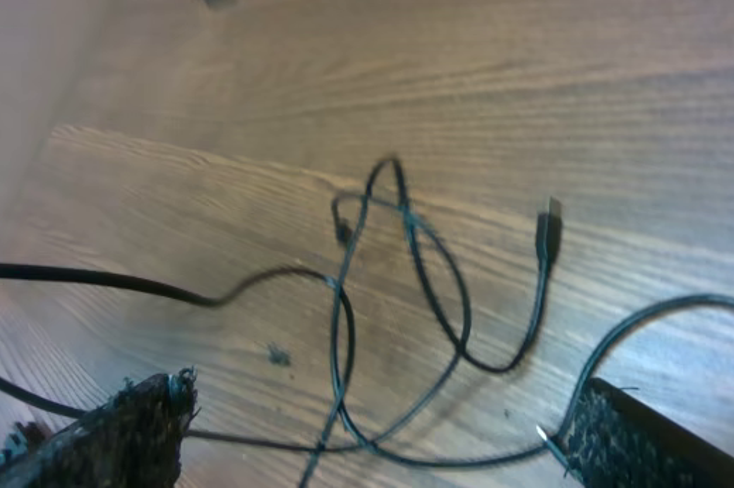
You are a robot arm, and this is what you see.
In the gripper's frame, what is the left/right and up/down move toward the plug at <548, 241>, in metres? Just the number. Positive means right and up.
+0.104, -0.057
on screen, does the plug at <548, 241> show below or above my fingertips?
above
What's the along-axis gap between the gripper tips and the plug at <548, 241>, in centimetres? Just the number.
19.5
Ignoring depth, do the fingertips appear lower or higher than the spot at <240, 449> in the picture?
higher
